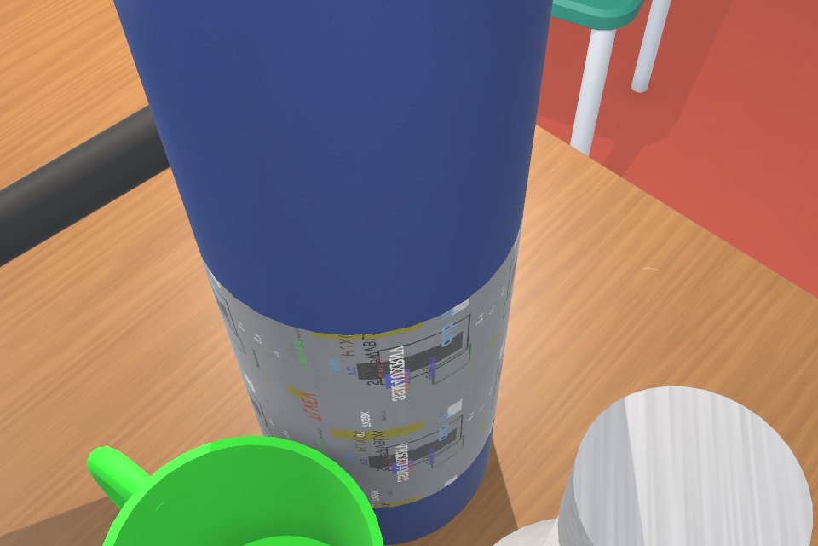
Input: The mug at pixel [236, 497] or the surface at [669, 370], which one's closer? Answer in a sentence.
Output: Looking at the surface at [669, 370] and the mug at pixel [236, 497], the camera sits closer to the mug at pixel [236, 497].
Input: From the mug at pixel [236, 497], how far is the surface at [669, 370] (millimetres)? Answer in a sentence.
Output: The Euclidean distance from the mug at pixel [236, 497] to the surface at [669, 370] measures 188 millimeters.
Input: When you look at this picture and think about how far things are from the camera, which would you say is nearer, the surface at [171, 133] or the surface at [800, 282]? Answer in a sentence.
Output: Looking at the surface at [171, 133] and the surface at [800, 282], what sits nearer the lens is the surface at [171, 133].
Input: in the picture how much farther away the surface at [343, 421] is than the surface at [530, 121]
In millimetres, please. Answer in a sentence.
Output: The surface at [343, 421] is more remote from the camera than the surface at [530, 121] by 61 millimeters.
